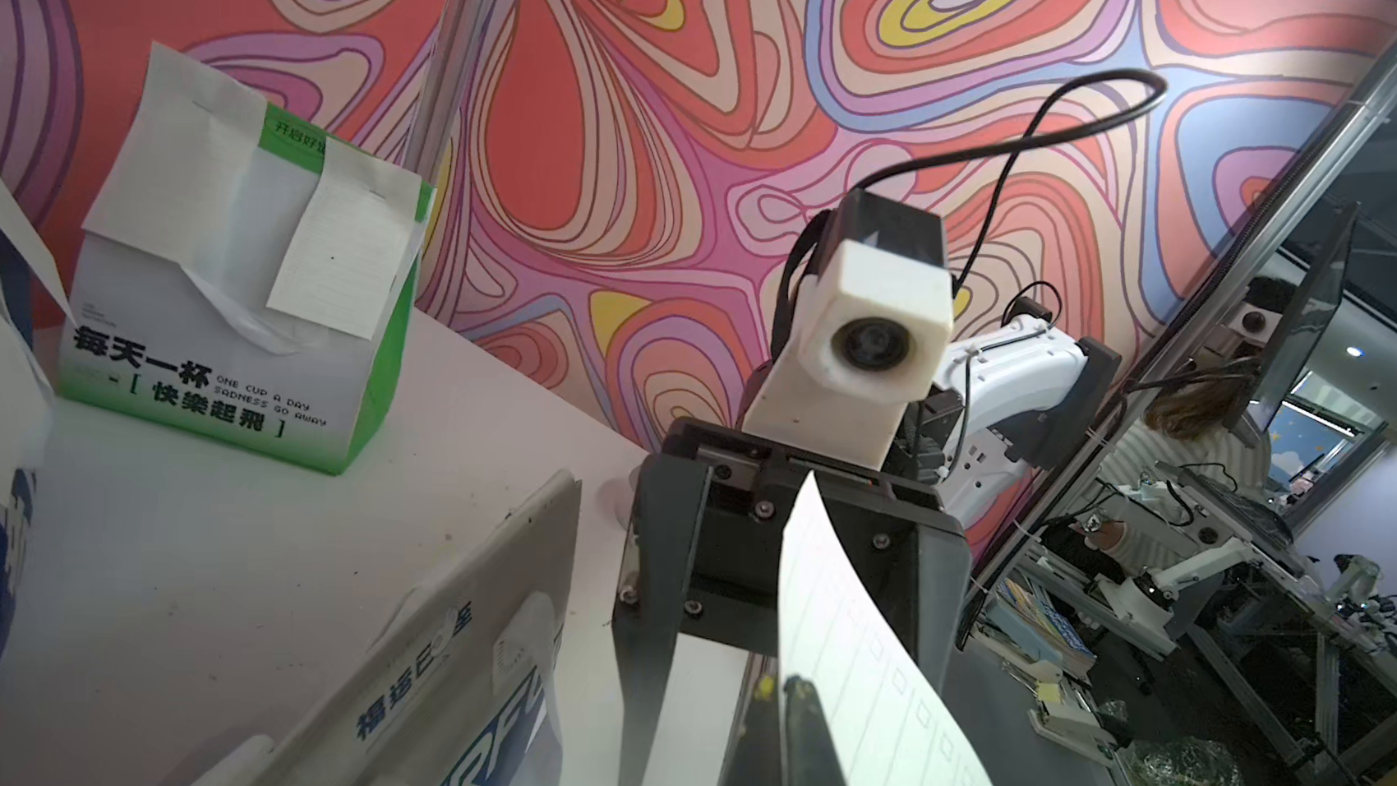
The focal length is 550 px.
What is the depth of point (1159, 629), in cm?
123.9
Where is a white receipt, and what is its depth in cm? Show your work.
Location: (354, 228)
Edge pixels: (320, 323), (381, 160)
Size in the image = sqrt((381 - 320)**2 + (323 - 160)**2) = 174 px
Actual size ~ 13.7 cm
Distance from the camera = focal length * actual size / size in the image = 550 * 13.7 / 174 = 43.3 cm
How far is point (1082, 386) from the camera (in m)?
0.47
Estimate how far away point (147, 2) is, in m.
0.47
